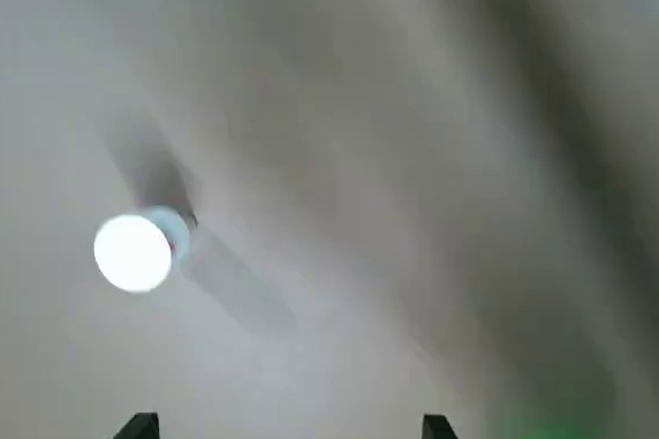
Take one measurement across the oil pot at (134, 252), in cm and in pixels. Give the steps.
Actual size ≈ 6.3 cm
Edge pixels: (134, 213), (153, 288)
Size in the image = √((153 − 134)² + (288 − 213)²) = 77 px
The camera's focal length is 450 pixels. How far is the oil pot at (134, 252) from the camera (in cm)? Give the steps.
Distance from the camera = focal length × actual size / size in the image = 450 × 6.3 / 77 = 36.8 cm
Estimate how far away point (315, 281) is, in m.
0.57
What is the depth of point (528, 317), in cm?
62.7
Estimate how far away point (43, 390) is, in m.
0.55
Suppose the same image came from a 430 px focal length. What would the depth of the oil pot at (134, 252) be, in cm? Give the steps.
Distance from the camera = focal length × actual size / size in the image = 430 × 6.3 / 77 = 35.2 cm
